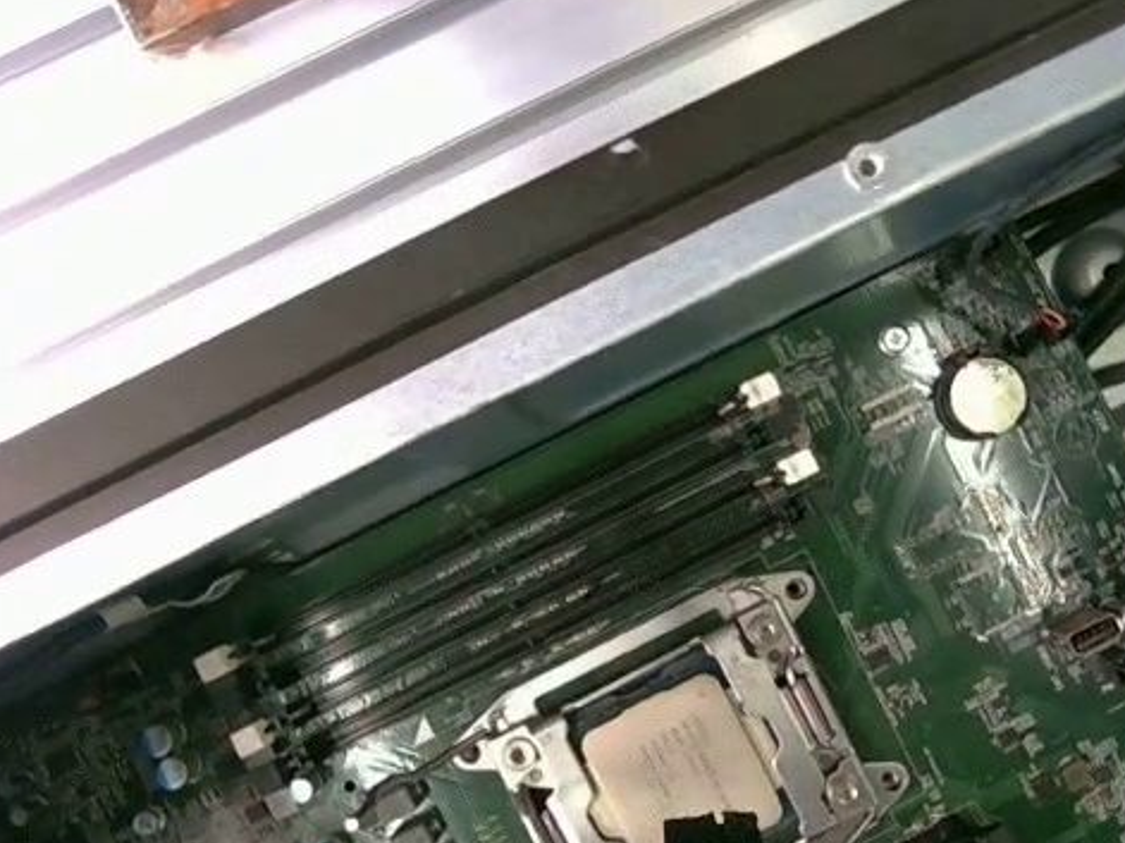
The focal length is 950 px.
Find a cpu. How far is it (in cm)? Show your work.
Pixel: (677, 770)
Edge pixels: (592, 821), (754, 738)
Apparent size = √((754 - 592)² + (821 - 738)²) = 182 px
Physical size ≈ 4.6 cm
Distance = focal length · physical size / apparent size = 950 · 4.6 / 182 = 24.0 cm
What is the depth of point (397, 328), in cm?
9.5
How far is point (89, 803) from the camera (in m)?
0.242
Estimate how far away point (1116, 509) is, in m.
0.249
